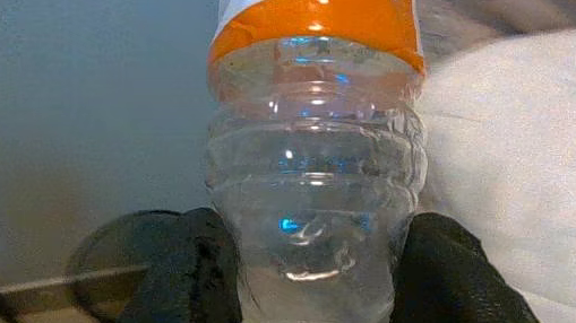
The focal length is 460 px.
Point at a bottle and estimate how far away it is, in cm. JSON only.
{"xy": [317, 160], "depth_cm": 8.6}
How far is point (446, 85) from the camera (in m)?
0.486
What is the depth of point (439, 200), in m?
0.418
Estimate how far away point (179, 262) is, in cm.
7.6
